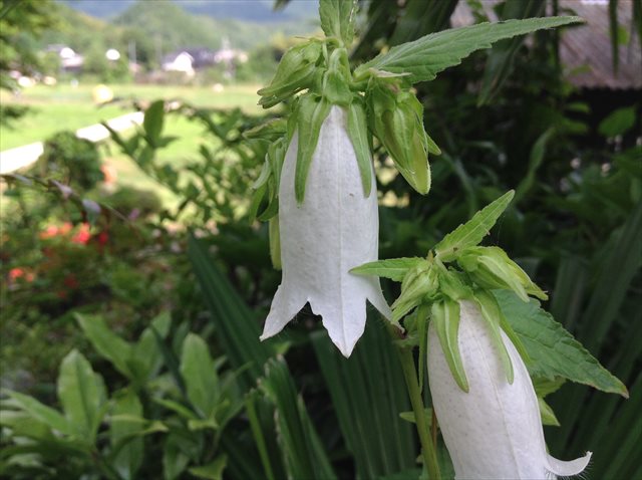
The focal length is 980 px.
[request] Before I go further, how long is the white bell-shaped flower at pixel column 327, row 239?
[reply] 2 in
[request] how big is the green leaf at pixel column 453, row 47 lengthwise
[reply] 2 in
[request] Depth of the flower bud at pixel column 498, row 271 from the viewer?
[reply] 8 in
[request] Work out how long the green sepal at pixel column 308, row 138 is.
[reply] 1 in
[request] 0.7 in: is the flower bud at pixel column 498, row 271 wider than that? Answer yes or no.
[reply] No
